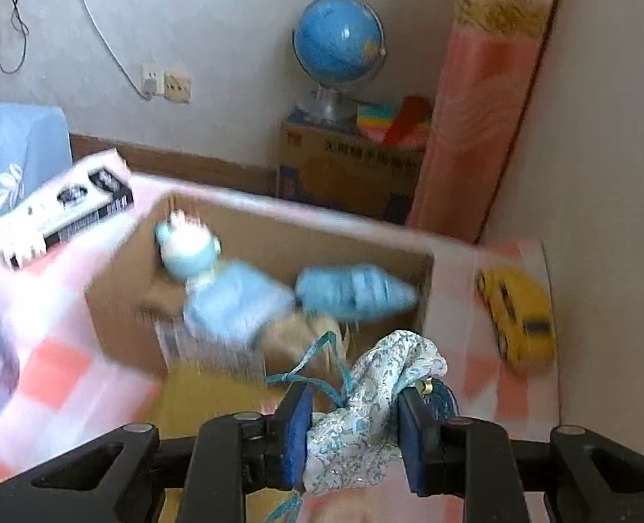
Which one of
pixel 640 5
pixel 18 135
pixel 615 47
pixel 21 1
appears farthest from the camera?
pixel 21 1

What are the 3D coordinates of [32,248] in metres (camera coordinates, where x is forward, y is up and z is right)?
(0.429, 0.015, -0.281)

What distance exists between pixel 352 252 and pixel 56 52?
57.70 inches

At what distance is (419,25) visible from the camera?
3.612 feet

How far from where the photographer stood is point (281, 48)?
4.003ft

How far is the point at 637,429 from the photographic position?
0.239 meters

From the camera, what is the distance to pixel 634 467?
6.8 cm

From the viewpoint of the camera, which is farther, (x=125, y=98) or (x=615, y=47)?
(x=125, y=98)

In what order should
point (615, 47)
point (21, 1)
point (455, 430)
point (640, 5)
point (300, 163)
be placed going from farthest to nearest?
point (21, 1) > point (300, 163) > point (615, 47) > point (640, 5) > point (455, 430)

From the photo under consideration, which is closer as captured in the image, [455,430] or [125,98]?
[455,430]

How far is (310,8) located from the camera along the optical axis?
997 millimetres

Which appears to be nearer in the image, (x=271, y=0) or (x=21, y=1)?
(x=271, y=0)

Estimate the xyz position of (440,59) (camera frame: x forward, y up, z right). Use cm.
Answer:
(113.9, 49.7, 28.3)

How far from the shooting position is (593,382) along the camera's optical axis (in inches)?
12.52

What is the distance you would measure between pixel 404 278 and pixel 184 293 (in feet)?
0.589

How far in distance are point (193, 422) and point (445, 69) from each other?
2.385ft

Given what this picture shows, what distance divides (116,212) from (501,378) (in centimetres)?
40.6

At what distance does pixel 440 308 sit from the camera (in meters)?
0.435

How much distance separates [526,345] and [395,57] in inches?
38.39

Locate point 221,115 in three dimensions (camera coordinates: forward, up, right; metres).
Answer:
(1.377, 0.418, -0.289)

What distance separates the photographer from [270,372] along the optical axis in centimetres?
30.0

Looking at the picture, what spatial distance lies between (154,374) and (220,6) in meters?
1.130

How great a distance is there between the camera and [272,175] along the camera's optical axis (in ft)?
4.717
